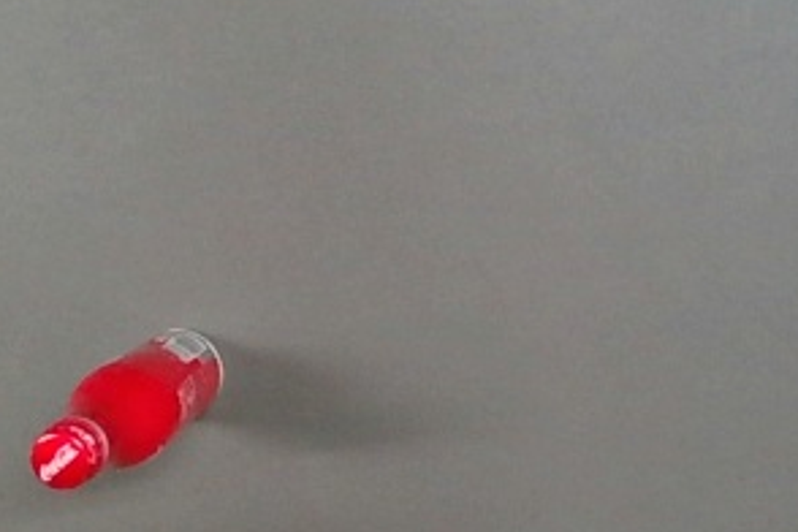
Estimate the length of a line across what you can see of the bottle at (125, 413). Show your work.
Physical span ≈ 4.9 cm
Opposite edges: (102, 368), (149, 457)
Apparent span = sqrt((149 - 102)^2 + (457 - 368)^2) = 101 px
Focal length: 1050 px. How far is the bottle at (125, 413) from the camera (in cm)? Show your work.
Depth = focal length * physical span / apparent span = 1050 * 4.9 / 101 = 50.9 cm
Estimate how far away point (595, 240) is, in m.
0.590
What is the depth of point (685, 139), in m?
0.578
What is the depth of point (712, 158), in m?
0.579
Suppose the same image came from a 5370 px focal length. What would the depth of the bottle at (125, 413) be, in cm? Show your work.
Depth = focal length * physical span / apparent span = 5370 * 4.9 / 101 = 260.5 cm
